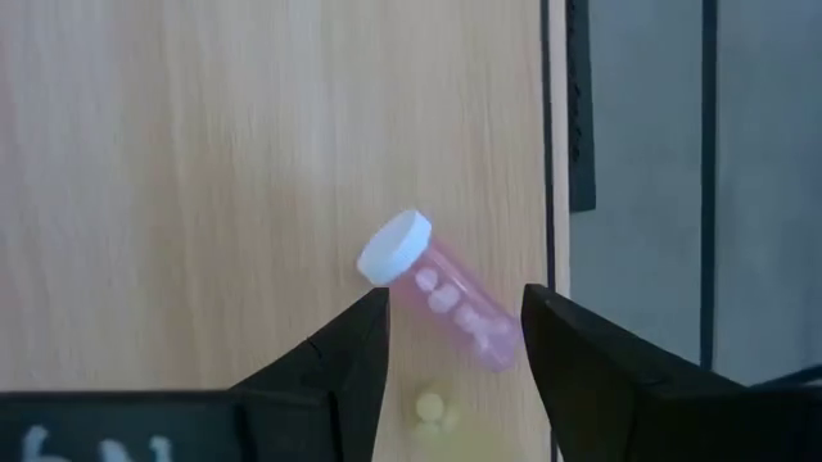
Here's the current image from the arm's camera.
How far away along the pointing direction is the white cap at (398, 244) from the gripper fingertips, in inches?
Approximately 1.5 inches
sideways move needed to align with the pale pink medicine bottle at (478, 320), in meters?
Right 0.013 meters
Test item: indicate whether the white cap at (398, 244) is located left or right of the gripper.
Left
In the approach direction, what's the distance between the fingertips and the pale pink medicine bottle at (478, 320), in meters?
Approximately 0.045 meters
